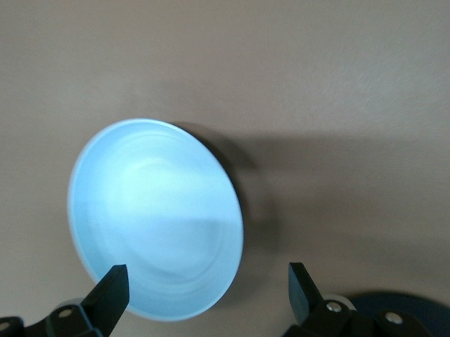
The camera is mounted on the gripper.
Check whether the blue plate located at [155, 217] sits less than 200 millimetres away from the jaw tips. Reply YES or NO. -> YES.
